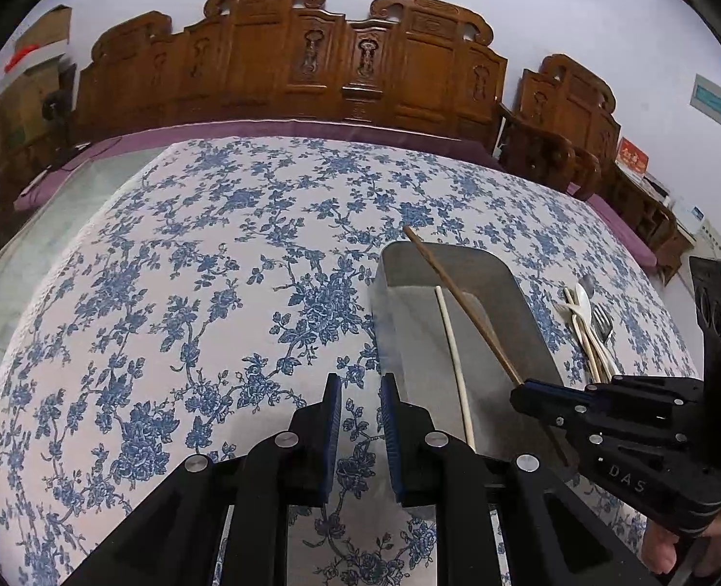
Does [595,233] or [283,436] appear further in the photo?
[595,233]

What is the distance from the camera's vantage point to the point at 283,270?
277 millimetres

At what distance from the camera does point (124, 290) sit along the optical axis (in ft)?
0.764

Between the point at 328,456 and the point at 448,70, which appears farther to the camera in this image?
the point at 448,70

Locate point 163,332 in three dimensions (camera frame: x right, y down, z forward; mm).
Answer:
(-167, 31, 211)

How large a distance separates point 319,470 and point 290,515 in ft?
0.374

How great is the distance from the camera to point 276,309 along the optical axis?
0.807ft

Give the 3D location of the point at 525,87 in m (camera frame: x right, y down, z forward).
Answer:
(0.743, -0.950, 0.964)

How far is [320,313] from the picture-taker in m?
0.251

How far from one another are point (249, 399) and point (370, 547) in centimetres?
12.9

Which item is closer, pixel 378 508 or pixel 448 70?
pixel 378 508

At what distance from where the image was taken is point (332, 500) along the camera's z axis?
0.151 meters

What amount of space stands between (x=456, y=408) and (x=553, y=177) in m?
0.835

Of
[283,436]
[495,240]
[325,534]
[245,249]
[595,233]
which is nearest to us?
[283,436]

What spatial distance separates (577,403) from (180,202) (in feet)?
1.534

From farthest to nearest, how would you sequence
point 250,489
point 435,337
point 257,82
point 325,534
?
point 257,82 > point 435,337 > point 325,534 > point 250,489

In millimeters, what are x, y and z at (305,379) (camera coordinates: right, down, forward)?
(-40, 62, 206)

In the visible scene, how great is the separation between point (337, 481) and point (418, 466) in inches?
4.83

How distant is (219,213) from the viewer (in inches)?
13.10

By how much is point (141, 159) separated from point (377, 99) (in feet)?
2.988

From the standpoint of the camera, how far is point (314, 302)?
0.846 ft

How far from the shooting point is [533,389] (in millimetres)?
149

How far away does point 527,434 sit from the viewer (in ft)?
0.626
